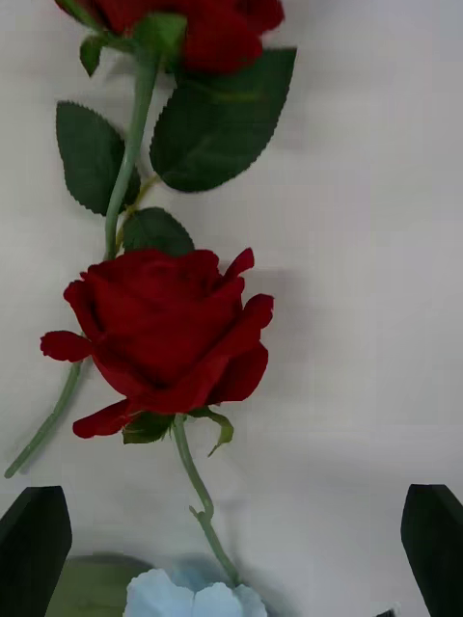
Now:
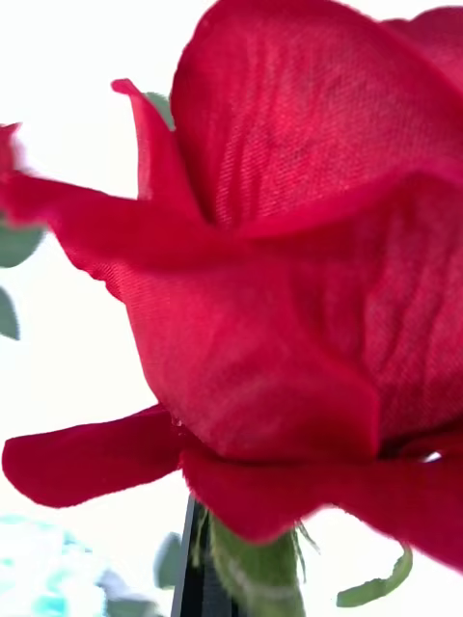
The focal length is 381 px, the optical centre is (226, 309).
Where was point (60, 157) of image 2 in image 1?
out of view
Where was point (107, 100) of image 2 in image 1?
out of view
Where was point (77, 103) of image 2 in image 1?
out of view
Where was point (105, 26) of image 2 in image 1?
out of view
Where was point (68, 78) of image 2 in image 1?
out of view
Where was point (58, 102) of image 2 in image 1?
out of view
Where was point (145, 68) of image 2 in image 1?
out of view
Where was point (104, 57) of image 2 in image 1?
out of view
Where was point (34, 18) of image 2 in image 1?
out of view
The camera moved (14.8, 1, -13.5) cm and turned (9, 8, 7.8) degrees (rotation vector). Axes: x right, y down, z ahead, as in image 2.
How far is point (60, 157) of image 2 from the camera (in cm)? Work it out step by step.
Same point in image 1: out of view, so can't triangulate
Depth by eye ≈ 29.9 cm
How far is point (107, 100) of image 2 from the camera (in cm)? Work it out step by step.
Same point in image 1: out of view, so can't triangulate
Depth by eye ≈ 29.3 cm
